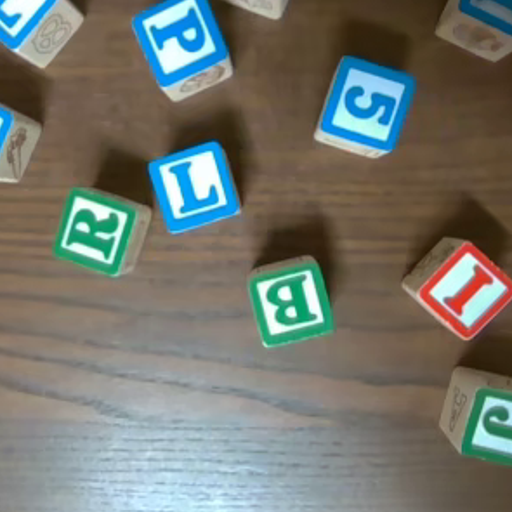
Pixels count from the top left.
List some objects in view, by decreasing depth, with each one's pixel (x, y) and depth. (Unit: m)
wooden alphabet block: [105, 233], 0.230 m
wooden alphabet block: [290, 299], 0.229 m
wooden alphabet block: [367, 106], 0.216 m

